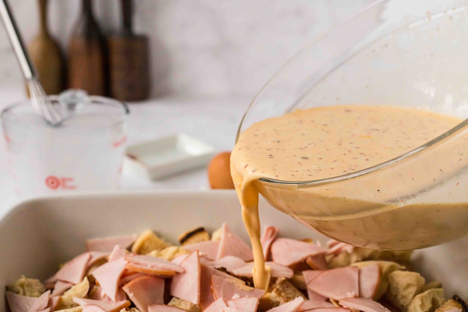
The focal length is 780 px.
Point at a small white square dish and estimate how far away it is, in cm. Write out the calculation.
Pixel: (168, 155)
Edges: (125, 160), (214, 150)
Span in pixels = √((214 − 125)² + (160 − 150)²) = 90 px
True span ≈ 11.2 cm
Distance from the camera = focal length × true span ÷ span in pixels = 780 × 11.2 ÷ 90 = 97.1 cm
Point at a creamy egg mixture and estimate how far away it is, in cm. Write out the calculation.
Pixel: (325, 157)
Edges: (238, 193), (456, 118)
Span in pixels = √((456 − 238)² + (193 − 118)²) = 231 px
True span ≈ 17.9 cm
Distance from the camera = focal length × true span ÷ span in pixels = 780 × 17.9 ÷ 231 = 60.4 cm
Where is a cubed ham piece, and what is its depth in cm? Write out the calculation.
Pixel: (272, 266)
Edges: (232, 271), (293, 271)
Span in pixels = 293 − 232 = 61 px
True span ≈ 5.1 cm
Distance from the camera = focal length × true span ÷ span in pixels = 780 × 5.1 ÷ 61 = 65.2 cm
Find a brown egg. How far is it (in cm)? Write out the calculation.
Pixel: (220, 171)
Edges: (220, 153), (220, 188)
Span in pixels = 188 − 153 = 35 px
True span ≈ 3.7 cm
Distance from the camera = focal length × true span ÷ span in pixels = 780 × 3.7 ÷ 35 = 82.5 cm
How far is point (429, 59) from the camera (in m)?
0.676
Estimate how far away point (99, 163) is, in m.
0.821
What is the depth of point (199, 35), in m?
1.259
